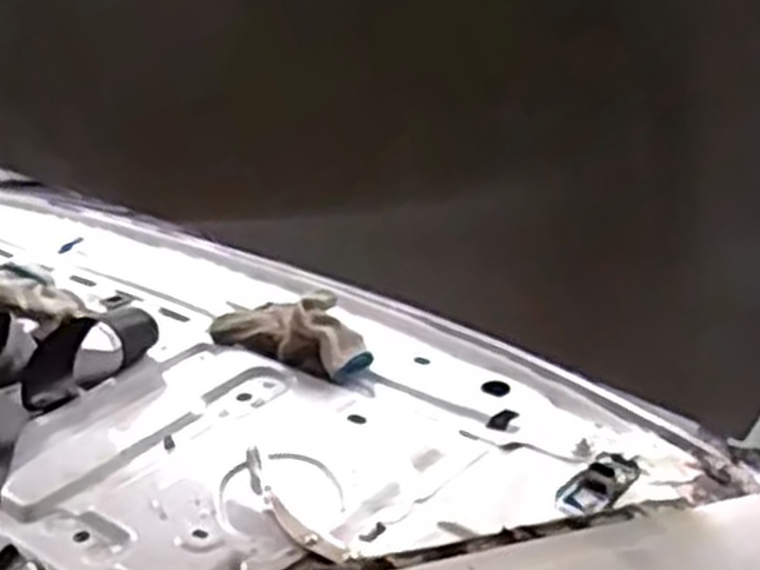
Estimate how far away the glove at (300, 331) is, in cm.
88.9
